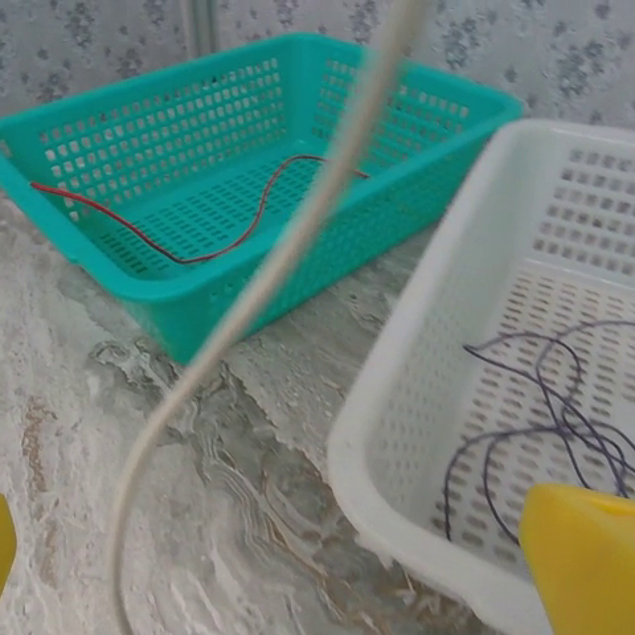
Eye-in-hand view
Along the tool axis, the teal basket @ <177, 146> sits beyond the tool tip by 44 cm.
The horizontal and vertical correction to target the teal basket @ <177, 146> is 8 cm left and 1 cm up.
To line the gripper up with the white basket @ <560, 232>, it needs to move 23 cm right.
The forward offset of the white basket @ <560, 232> from the gripper's fingertips along the gripper's pointing direction is 31 cm.
